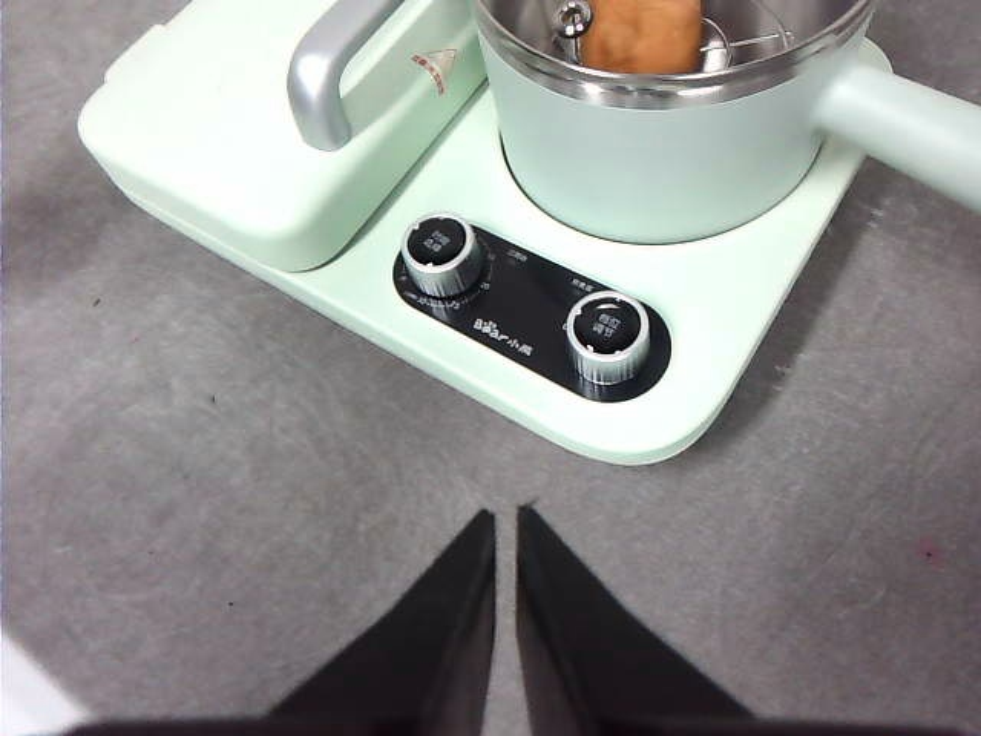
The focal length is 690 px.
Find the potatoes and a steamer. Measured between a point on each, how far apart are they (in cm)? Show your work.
Potatoes: pixel (641, 32), depth ~ 26.6 cm
Steamer: pixel (661, 152), depth ~ 25.9 cm
Offset in the image plane ~ 4.8 cm
Depth offset = 26.6 - 25.9 = 0.7 cm
Total distance = sqrt(offset in the image plane**2 + depth offset**2) = sqrt(4.8**2 + 0.7**2) = 4.9 cm
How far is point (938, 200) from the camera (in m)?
0.361
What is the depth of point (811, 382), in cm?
32.8
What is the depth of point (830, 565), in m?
0.292
